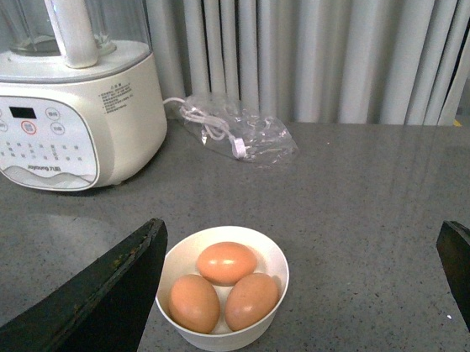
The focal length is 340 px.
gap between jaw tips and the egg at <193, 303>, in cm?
21.5 centimetres

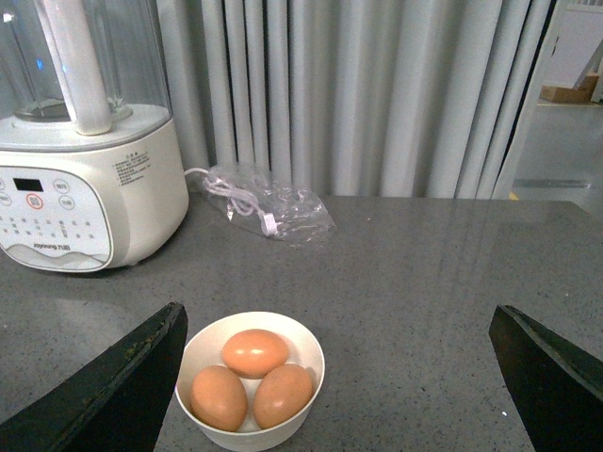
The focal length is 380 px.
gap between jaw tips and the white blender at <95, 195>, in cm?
37.3 centimetres

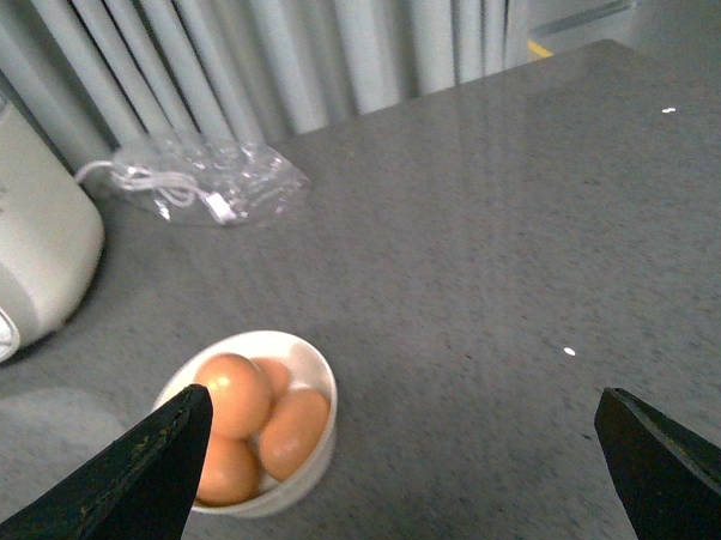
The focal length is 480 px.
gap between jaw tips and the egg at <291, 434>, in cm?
18.4 centimetres

